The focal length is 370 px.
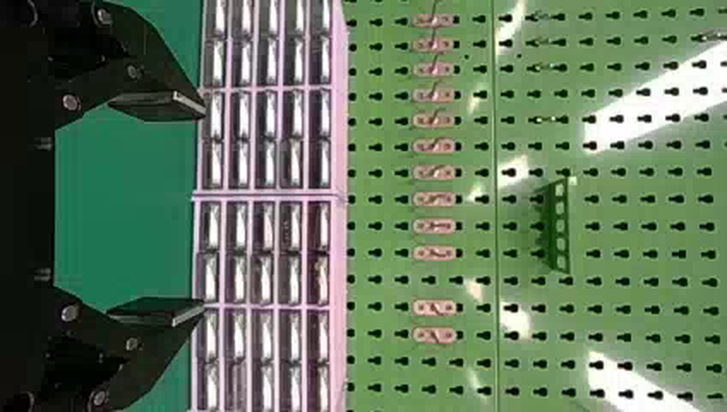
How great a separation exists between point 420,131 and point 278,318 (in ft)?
1.374

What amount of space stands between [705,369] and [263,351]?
0.755m

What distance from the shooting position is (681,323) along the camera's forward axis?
0.650 m

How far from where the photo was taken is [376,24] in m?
0.749

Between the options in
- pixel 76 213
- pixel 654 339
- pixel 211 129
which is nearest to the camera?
pixel 76 213

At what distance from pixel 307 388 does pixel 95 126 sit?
0.434m

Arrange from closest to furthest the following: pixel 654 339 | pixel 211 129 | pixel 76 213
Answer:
1. pixel 76 213
2. pixel 211 129
3. pixel 654 339

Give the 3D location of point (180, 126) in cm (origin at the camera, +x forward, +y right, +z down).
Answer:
(54.4, -27.2, -12.3)

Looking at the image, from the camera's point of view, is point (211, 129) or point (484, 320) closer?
point (211, 129)

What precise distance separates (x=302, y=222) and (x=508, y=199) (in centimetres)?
39.9

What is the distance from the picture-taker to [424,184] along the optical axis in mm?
699

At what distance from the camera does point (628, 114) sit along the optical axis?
0.680 meters

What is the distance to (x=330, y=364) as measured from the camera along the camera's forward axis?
0.545 metres

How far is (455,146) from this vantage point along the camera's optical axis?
0.722 meters

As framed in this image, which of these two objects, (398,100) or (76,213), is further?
(398,100)

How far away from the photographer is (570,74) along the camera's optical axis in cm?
69.2

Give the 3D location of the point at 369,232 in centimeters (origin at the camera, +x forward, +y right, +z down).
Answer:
(70.0, 0.8, 4.4)

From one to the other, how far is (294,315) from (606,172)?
1.992 ft

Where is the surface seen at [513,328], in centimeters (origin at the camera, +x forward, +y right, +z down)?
(66.9, 26.9, 21.6)

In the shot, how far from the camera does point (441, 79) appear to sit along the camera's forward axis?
70.8 cm

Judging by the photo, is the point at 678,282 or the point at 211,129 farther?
the point at 678,282

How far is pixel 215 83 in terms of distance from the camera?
574 mm

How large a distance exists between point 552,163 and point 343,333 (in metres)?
0.492
